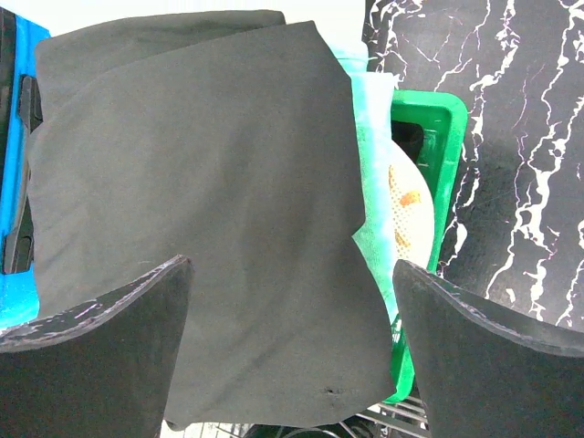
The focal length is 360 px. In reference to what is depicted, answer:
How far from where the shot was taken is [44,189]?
25.7 cm

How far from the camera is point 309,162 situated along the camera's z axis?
187 millimetres

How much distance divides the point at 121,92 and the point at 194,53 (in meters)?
0.05

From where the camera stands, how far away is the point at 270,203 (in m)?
0.19

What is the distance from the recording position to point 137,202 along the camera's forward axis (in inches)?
8.24

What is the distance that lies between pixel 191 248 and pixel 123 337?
10.7cm

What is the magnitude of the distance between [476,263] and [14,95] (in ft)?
1.60

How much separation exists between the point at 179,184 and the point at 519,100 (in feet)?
0.95

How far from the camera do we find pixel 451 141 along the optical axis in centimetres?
26.7

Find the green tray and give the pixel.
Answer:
(438, 155)

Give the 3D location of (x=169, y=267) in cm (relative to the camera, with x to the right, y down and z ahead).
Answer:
(-4.6, 1.6, 13.1)

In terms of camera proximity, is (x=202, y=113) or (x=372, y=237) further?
(x=372, y=237)

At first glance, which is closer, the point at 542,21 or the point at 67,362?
the point at 67,362

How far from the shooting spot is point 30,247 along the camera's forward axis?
0.40 meters

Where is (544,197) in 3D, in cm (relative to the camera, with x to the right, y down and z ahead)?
(21.1, -2.2, 30.0)

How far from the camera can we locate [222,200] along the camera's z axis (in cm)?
19.2

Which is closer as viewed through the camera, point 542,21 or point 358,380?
point 358,380

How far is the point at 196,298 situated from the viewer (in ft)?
0.65

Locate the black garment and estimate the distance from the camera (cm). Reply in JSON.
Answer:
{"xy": [202, 164], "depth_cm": 19.6}
